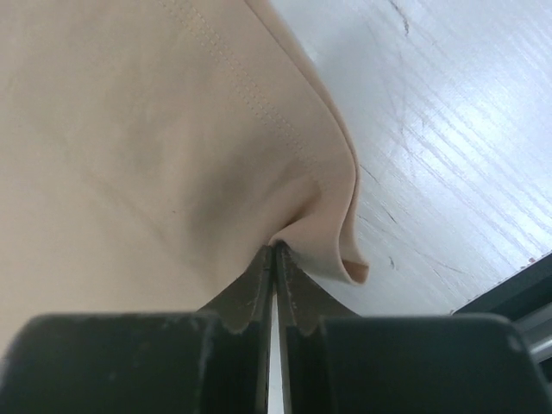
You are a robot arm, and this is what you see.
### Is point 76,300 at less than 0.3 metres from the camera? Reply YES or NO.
YES

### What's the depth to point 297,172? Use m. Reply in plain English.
The camera sees point 297,172 at a depth of 0.14 metres.

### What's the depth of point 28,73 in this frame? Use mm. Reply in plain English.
From the viewpoint of this photo, point 28,73 is 146 millimetres away.

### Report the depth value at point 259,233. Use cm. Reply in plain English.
Point 259,233 is at a depth of 15 centimetres.

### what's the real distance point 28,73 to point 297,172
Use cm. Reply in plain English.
A straight line from point 28,73 to point 297,172 would be 12 centimetres long.

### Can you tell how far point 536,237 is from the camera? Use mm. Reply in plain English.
In this image, the depth of point 536,237 is roughly 138 millimetres.

